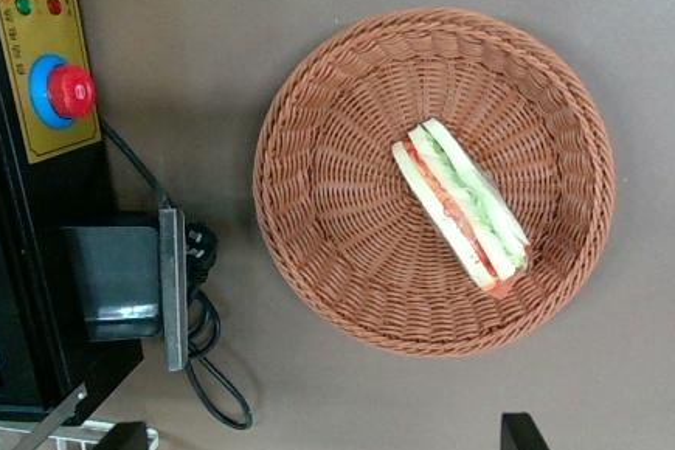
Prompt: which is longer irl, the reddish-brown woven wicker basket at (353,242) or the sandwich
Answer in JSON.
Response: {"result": "reddish-brown woven wicker basket"}

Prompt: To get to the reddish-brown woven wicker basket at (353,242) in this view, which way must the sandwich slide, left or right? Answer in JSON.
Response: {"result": "left"}

